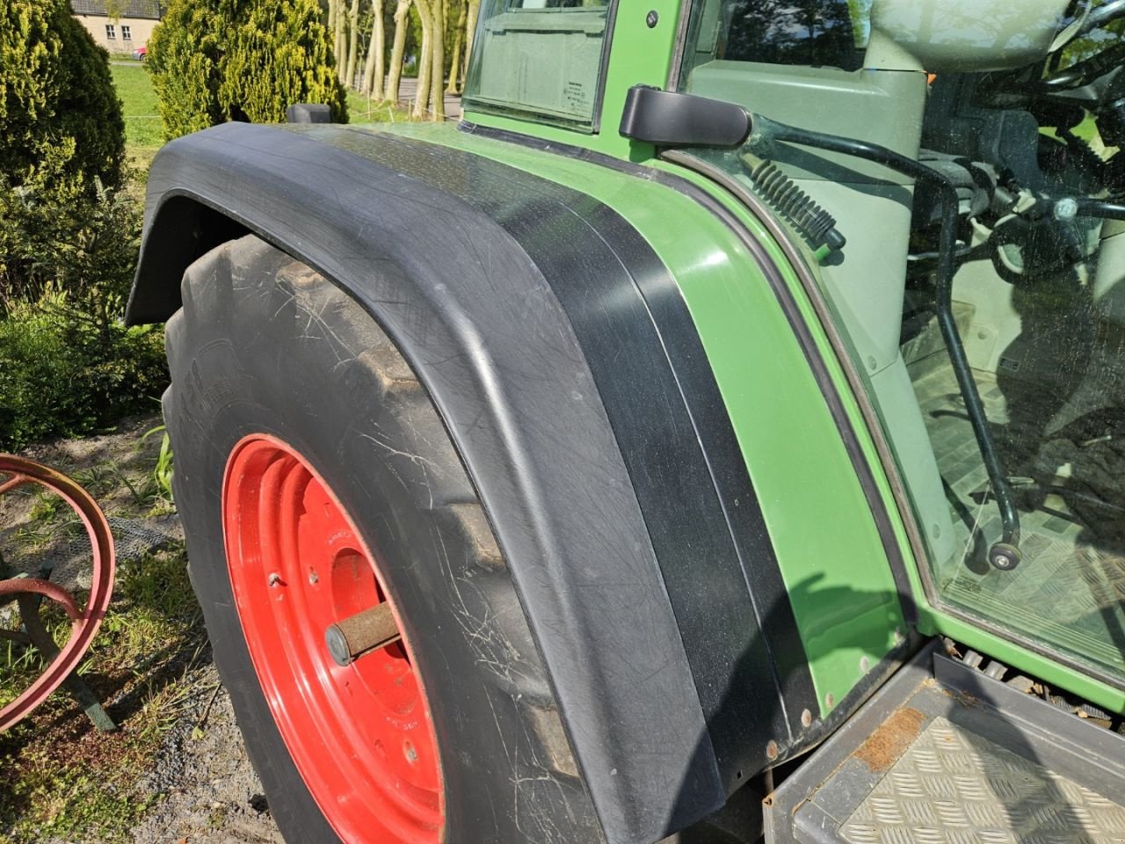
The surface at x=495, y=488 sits 1.4 meters from the camera.
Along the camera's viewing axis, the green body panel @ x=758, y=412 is 1.6 meters out.
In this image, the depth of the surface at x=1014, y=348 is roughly 1.6 meters.
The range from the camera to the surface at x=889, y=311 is 1.7 meters.
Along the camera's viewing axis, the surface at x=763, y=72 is 1.7 meters out.
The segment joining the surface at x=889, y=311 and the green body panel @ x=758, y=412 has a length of 0.3 meters.
